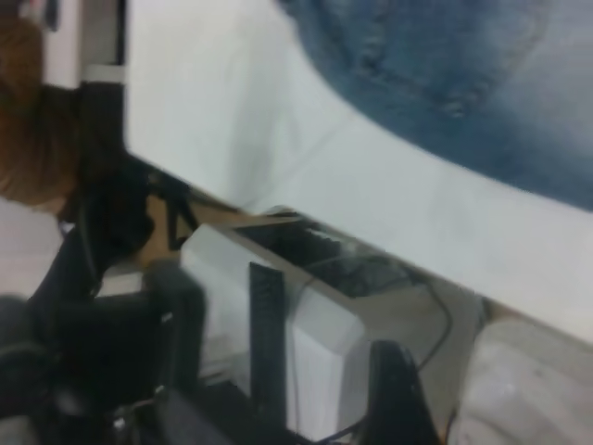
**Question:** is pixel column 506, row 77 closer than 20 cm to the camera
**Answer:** nope

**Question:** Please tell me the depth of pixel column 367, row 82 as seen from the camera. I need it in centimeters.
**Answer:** 40.5

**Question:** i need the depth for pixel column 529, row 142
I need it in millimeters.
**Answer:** 313

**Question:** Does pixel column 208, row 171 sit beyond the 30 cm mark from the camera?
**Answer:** yep

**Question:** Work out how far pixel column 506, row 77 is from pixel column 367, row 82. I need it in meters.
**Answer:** 0.107

